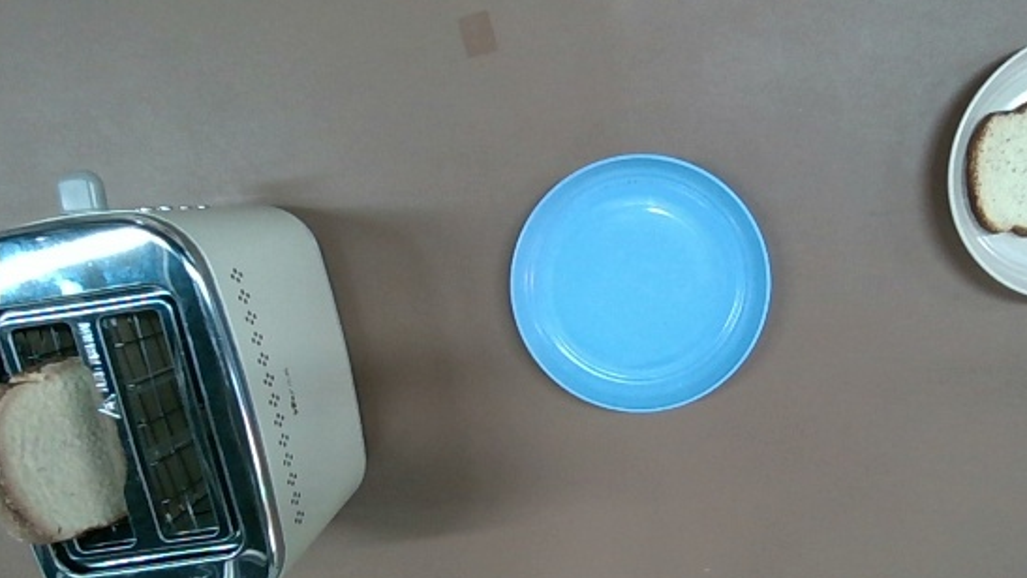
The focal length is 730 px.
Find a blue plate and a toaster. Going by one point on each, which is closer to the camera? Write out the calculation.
Blue plate: pixel (639, 263), depth ≈ 57.1 cm
Toaster: pixel (198, 310), depth ≈ 40.6 cm
Compare the depths: 40.6 < 57.1
Closer to the camera: toaster
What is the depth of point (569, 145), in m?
0.560
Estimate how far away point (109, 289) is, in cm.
40.1
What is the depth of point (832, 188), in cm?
56.4
